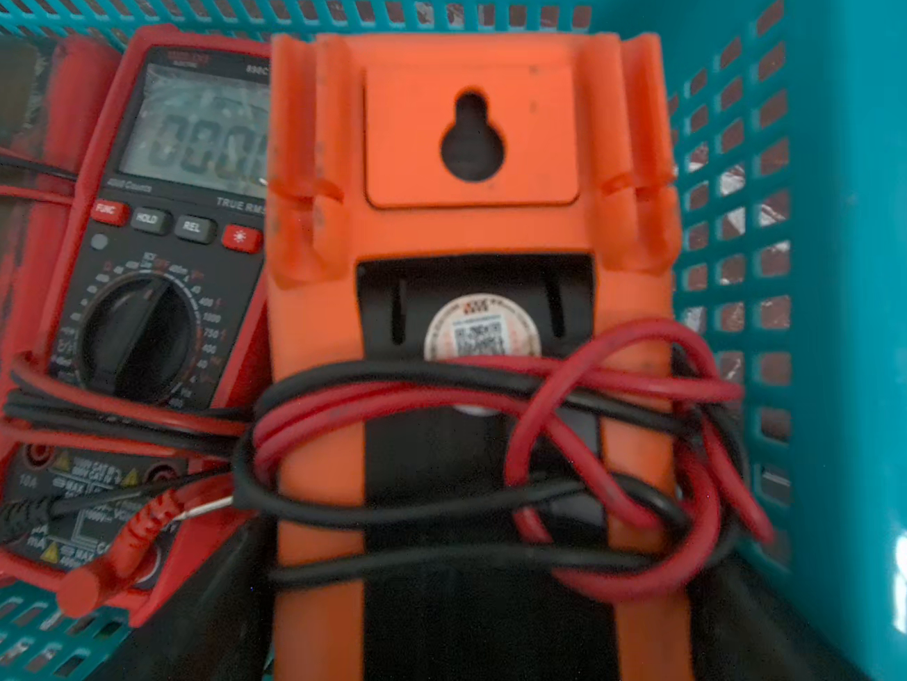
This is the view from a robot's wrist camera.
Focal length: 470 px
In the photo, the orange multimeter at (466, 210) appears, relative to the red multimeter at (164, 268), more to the right.
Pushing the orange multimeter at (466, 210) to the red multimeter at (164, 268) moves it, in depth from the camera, farther
